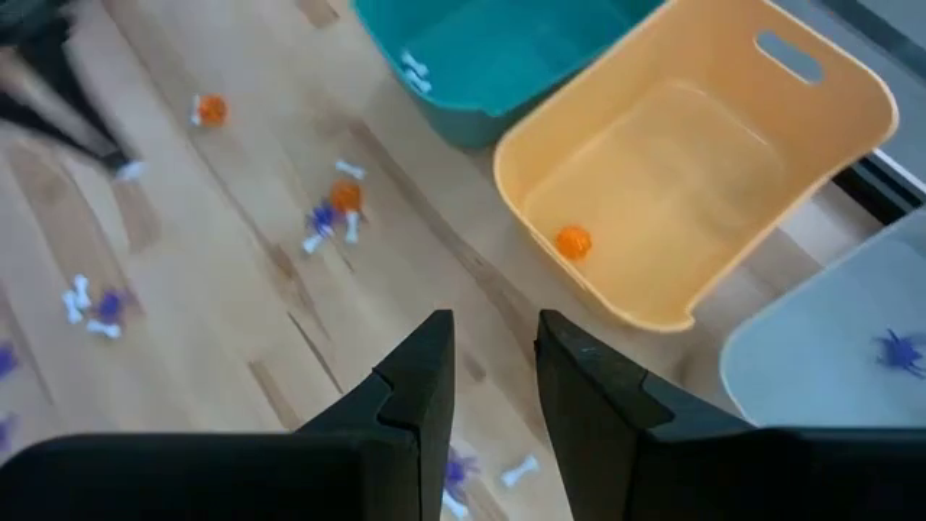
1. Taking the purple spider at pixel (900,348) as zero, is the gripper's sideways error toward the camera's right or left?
left
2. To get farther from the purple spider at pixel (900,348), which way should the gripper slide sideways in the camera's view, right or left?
left
